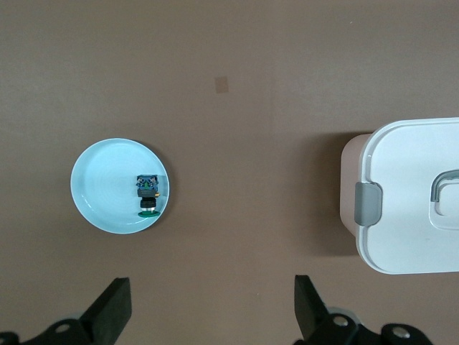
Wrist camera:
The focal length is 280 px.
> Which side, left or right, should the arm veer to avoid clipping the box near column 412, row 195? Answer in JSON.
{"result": "left"}
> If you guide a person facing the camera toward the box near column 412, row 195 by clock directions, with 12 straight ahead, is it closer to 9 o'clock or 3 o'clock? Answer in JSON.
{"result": "9 o'clock"}
